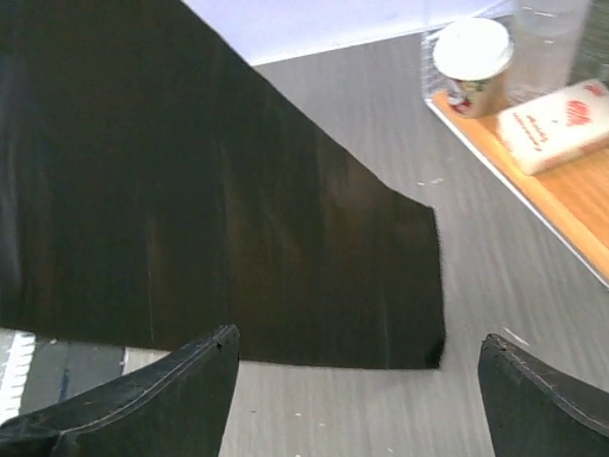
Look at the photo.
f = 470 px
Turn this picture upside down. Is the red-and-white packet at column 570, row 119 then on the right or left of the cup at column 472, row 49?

left

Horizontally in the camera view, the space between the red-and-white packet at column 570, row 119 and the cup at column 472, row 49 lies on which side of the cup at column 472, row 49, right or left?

right

